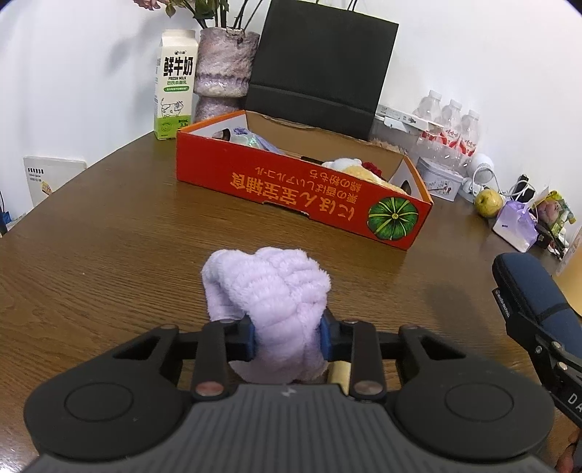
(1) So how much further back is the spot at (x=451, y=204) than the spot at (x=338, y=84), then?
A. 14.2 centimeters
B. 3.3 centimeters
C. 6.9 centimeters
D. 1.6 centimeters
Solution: C
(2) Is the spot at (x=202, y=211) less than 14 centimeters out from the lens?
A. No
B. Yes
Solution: A
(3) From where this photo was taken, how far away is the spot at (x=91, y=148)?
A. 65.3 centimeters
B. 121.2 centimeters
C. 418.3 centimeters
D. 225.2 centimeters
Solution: A
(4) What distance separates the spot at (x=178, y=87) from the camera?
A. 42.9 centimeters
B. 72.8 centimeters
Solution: A
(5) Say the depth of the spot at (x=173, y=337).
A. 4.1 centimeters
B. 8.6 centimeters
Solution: B
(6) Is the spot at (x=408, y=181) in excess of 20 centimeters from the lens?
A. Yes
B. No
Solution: A
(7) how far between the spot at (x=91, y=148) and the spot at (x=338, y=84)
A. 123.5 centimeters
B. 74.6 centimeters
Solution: B
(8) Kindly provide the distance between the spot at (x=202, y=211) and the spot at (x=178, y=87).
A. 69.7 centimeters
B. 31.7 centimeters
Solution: B
